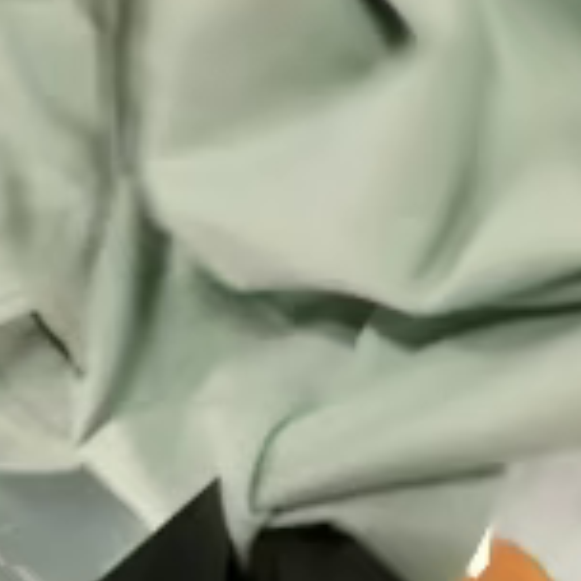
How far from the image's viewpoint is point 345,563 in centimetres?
14.1

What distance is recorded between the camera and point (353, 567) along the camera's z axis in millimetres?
140

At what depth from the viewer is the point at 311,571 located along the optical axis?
0.14 meters

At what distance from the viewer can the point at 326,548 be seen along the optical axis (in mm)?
146

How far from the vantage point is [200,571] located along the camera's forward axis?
0.14 meters
